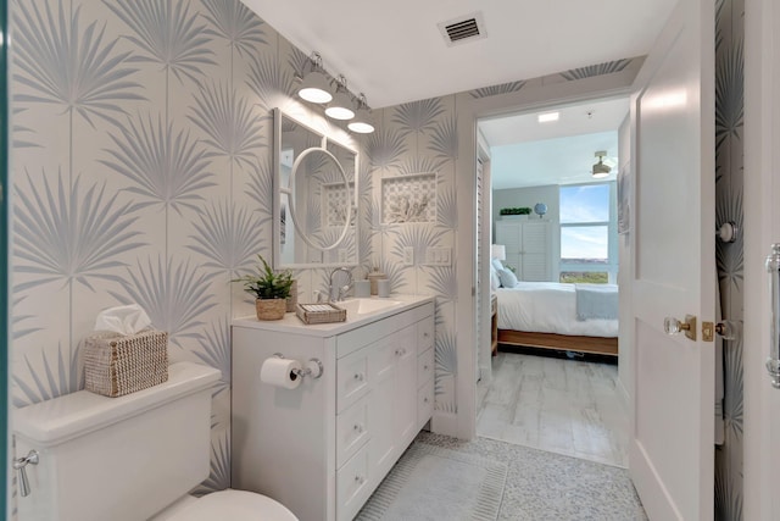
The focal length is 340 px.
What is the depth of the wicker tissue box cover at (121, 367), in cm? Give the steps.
Opposite edges: (82, 363), (169, 363)
True span ≈ 23.7 cm
Span in the image = 169 − 82 = 87 px
Distance = focal length × true span ÷ span in the image = 340 × 23.7 ÷ 87 = 92.6 cm
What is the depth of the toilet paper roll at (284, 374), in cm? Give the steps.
Opposite edges: (259, 373), (302, 373)
True span ≈ 15.1 cm
Span in the image = 302 − 259 = 43 px
Distance = focal length × true span ÷ span in the image = 340 × 15.1 ÷ 43 = 119.4 cm
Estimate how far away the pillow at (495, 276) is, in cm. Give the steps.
Opposite edges: (492, 262), (494, 290)
True span ≈ 36.0 cm
Span in the image = √((494 − 492)² + (290 − 262)²) = 28 px
Distance = focal length × true span ÷ span in the image = 340 × 36.0 ÷ 28 = 437.1 cm
